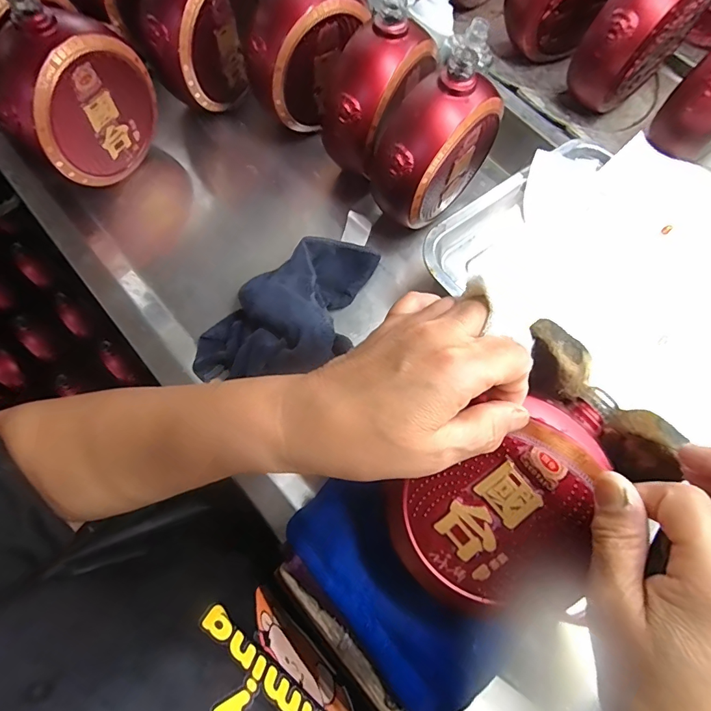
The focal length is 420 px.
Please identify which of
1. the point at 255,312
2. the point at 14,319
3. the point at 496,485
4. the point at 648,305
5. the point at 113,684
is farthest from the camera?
the point at 14,319

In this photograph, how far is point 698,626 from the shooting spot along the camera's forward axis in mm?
157

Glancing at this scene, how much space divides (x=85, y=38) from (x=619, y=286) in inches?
20.38

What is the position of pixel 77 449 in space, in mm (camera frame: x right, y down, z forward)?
(-153, 52, 231)

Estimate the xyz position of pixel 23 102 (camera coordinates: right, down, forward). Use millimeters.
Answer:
(-269, -205, 340)

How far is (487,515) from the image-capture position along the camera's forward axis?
243mm

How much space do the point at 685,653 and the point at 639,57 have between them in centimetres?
51.1

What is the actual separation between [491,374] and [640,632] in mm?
117

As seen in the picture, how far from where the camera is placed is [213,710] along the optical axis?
200 millimetres

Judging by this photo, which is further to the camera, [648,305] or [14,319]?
[14,319]

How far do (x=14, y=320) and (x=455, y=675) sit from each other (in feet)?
3.120

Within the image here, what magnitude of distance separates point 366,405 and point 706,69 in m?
0.472

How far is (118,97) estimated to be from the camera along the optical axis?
15.57 inches

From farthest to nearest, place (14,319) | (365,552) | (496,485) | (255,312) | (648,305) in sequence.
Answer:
1. (14,319)
2. (648,305)
3. (255,312)
4. (365,552)
5. (496,485)

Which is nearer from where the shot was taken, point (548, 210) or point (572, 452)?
point (572, 452)

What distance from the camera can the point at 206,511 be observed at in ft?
1.304

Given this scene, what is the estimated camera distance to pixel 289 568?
284mm

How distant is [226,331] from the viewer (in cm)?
38.5

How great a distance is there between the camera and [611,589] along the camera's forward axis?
0.182 metres

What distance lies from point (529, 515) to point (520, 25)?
53.0cm

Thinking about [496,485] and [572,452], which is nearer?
[572,452]

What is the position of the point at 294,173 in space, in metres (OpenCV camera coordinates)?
(-0.073, -0.218, 0.501)

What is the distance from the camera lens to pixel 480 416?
0.199 metres
